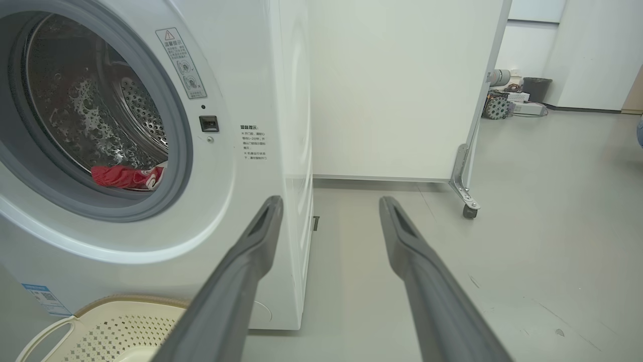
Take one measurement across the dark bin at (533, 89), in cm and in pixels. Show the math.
Real size ≈ 29.5 cm
Endpoints: (522, 88), (547, 91)
Size in the image = √((547 - 522)² + (91 - 88)²) = 25 px
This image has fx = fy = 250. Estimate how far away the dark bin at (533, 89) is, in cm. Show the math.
Depth = focal length × real size / size in the image = 250 × 29.5 / 25 = 295.0 cm
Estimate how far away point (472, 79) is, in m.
0.810
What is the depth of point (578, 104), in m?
2.627
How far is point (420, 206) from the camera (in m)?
0.958
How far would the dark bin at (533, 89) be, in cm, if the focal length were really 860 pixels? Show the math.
Depth = focal length × real size / size in the image = 860 × 29.5 / 25 = 1014.8 cm
